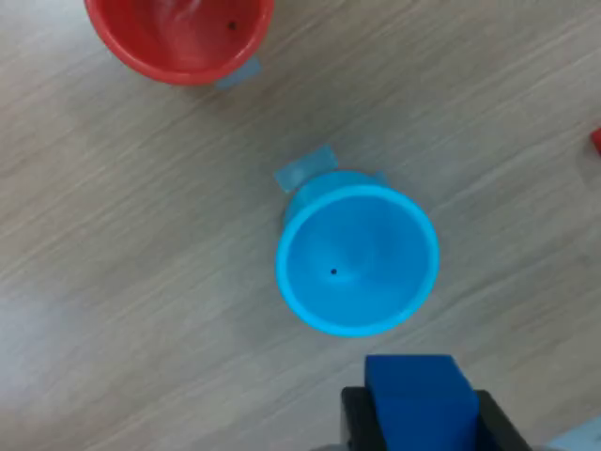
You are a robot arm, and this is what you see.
A string stretched from the spot at (408, 395) to the spot at (408, 347) would measure 321 mm.
Going straight from the spot at (549, 244) to the spot at (423, 276) covers 139 mm.
The distance between the lens and the spot at (408, 347) is 455 mm.
The distance between the camera and the spot at (408, 395) comes out to 144 mm.
Comparing how far the spot at (549, 244) and the spot at (423, 276) are from the camera, the nearer is the spot at (423, 276).
The spot at (454, 246) has a depth from the camera of 431 mm.
Relative to the camera, the spot at (209, 374) sits at a depth of 448 mm.
The spot at (141, 303) has a depth from the camera of 424 mm.
